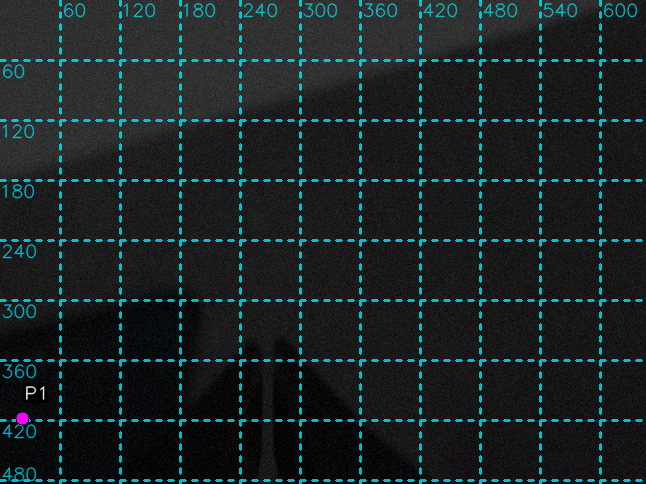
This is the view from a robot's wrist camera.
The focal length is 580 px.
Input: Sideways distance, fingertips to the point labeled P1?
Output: Around 14.4 cm left.
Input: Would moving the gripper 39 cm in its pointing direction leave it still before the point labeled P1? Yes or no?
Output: no
